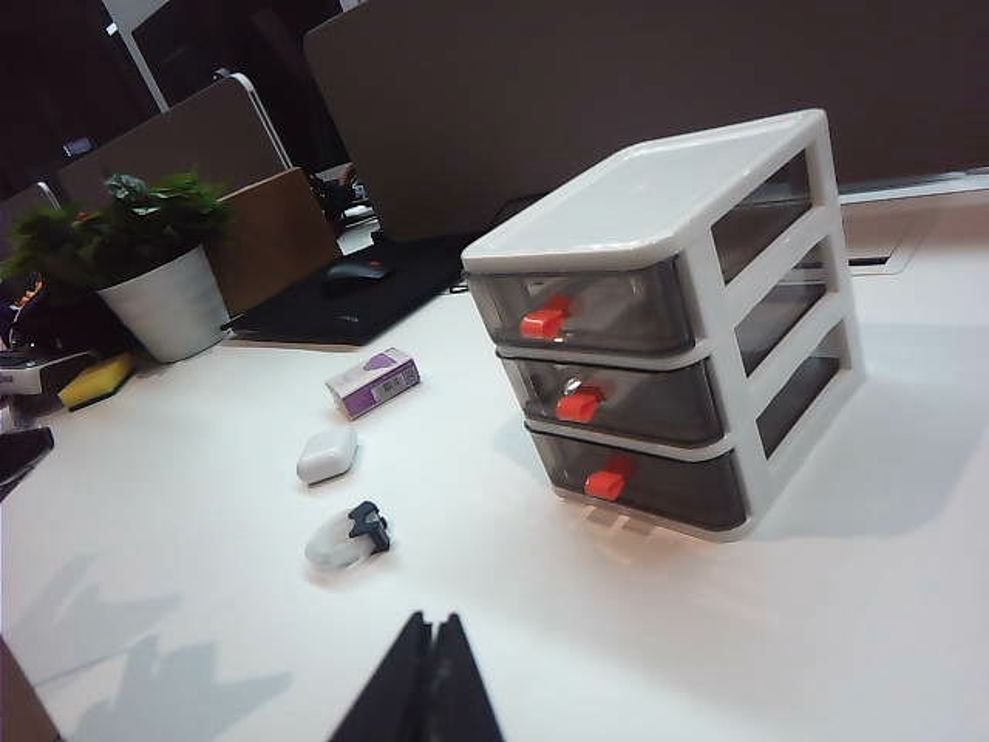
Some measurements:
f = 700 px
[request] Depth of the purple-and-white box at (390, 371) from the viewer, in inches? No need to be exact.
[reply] 25 inches.
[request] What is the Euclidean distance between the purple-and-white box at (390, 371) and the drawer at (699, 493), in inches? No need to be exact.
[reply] My estimate is 14 inches.
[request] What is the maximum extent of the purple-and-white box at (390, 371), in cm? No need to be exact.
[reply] I'd guess 8 centimetres.
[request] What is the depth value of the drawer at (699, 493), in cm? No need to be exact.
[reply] I'd estimate 34 centimetres.
